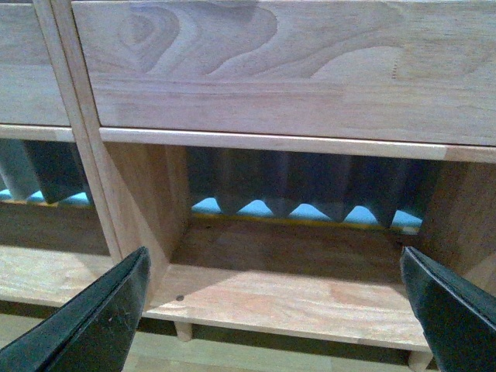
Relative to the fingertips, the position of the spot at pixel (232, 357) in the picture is lower.
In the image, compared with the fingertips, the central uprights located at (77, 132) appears higher.
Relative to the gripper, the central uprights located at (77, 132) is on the left.
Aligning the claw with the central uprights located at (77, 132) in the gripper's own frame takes 0.218 meters to the left and 0.058 meters down.
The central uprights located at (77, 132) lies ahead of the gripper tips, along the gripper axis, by 0.285 meters.
